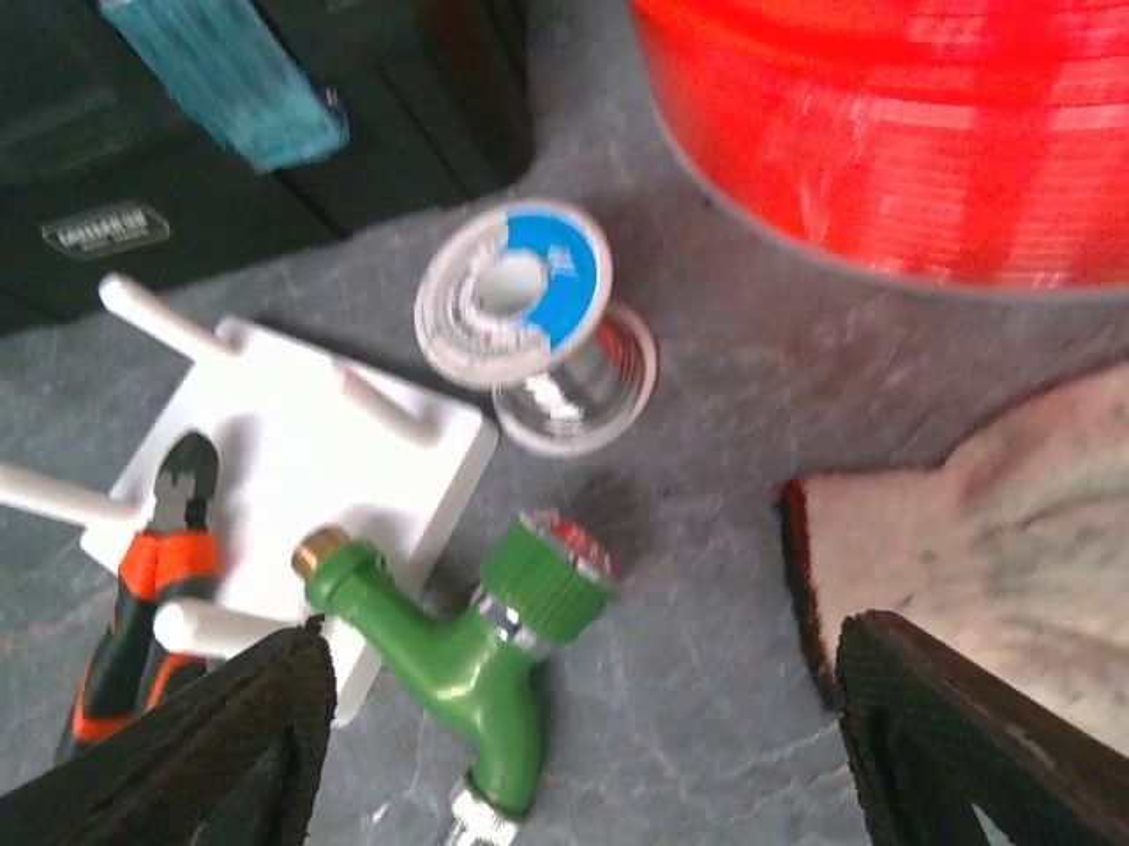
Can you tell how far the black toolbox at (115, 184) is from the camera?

28.0 centimeters.

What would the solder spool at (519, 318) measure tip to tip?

8.9 centimeters.

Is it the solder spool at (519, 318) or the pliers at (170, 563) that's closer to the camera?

The solder spool.

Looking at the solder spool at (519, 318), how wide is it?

5.4 centimeters.

